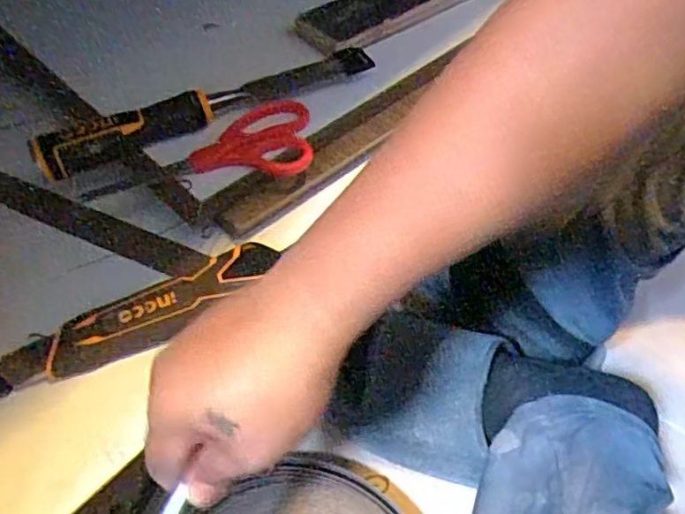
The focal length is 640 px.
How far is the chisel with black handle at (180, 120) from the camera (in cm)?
49.8
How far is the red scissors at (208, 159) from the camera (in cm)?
47.9
